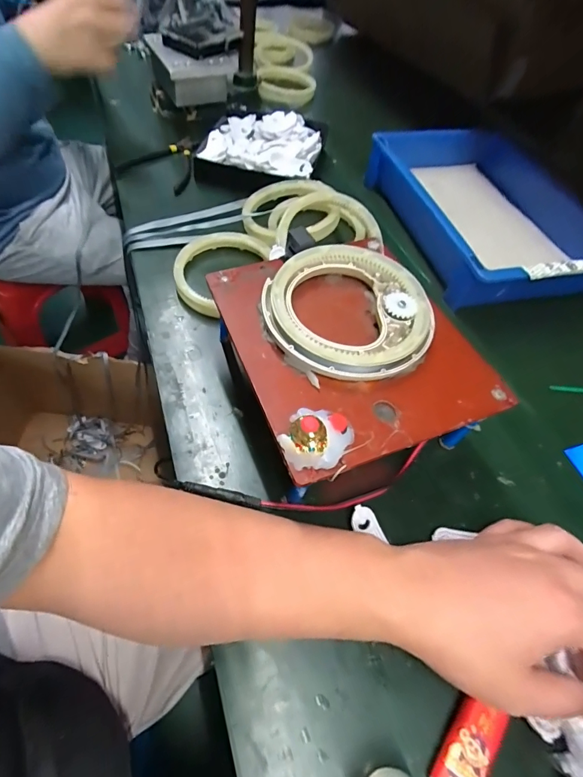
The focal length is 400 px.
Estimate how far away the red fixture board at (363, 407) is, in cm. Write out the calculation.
Opposite edges: (290, 475), (511, 389)
Real size ≈ 18.6 cm
Size in pixels = sqrt((511 - 290)^2 + (475 - 389)^2) = 237 px
Distance from the camera = focal length * real size / size in pixels = 400 * 18.6 / 237 = 31.4 cm
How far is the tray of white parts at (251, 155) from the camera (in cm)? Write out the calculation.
Opposite edges: (193, 157), (323, 145)
Real size ≈ 19.9 cm
Size in pixels = sqrt((323 - 193)^2 + (157 - 145)^2) = 131 px
Distance from the camera = focal length * real size / size in pixels = 400 * 19.9 / 131 = 60.8 cm
